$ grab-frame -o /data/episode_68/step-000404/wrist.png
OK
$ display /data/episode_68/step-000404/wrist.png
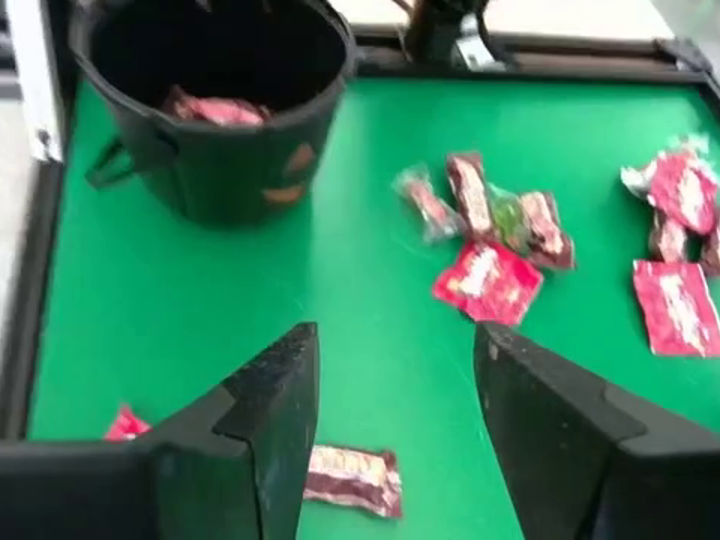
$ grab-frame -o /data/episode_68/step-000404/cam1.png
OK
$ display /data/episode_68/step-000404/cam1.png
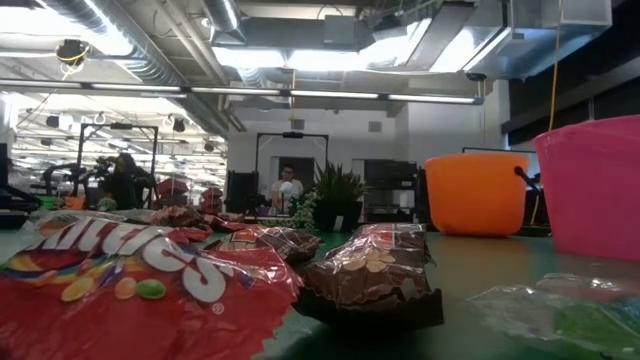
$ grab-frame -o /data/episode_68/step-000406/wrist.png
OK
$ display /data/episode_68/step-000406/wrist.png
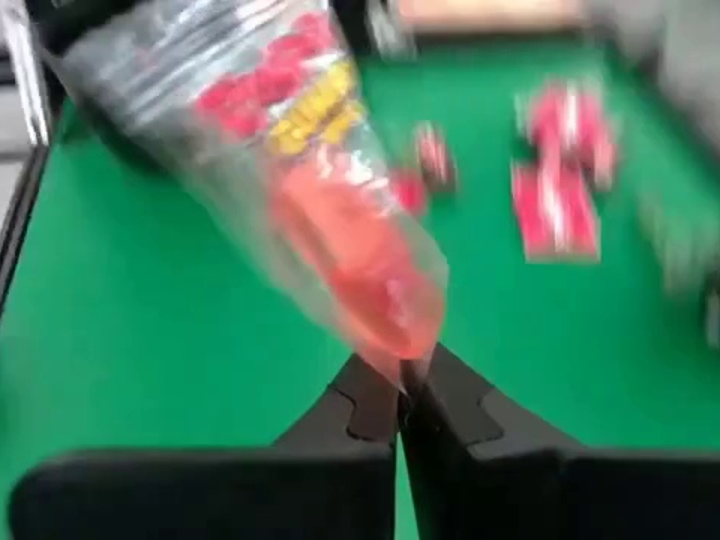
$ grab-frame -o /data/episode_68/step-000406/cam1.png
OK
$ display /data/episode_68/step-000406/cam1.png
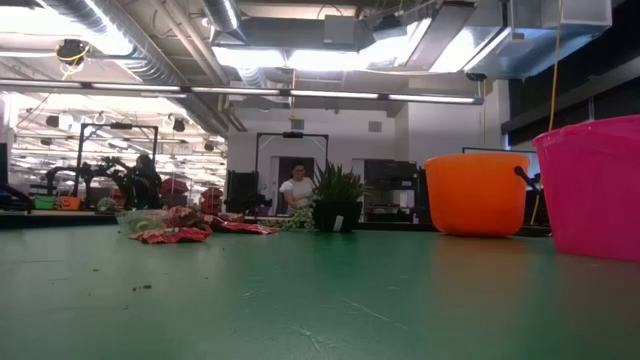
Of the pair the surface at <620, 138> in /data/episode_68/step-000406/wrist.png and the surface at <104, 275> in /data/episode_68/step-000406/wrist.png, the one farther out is the surface at <620, 138> in /data/episode_68/step-000406/wrist.png.
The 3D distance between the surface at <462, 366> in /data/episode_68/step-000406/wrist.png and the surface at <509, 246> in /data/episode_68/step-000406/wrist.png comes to 0.407 meters.
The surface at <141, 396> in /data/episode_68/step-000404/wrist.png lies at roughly 0.319 meters from the camera.
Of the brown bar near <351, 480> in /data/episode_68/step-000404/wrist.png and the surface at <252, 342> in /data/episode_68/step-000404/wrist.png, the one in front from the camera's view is the brown bar near <351, 480> in /data/episode_68/step-000404/wrist.png.
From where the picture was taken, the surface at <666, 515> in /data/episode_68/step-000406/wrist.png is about 0.037 meters away.
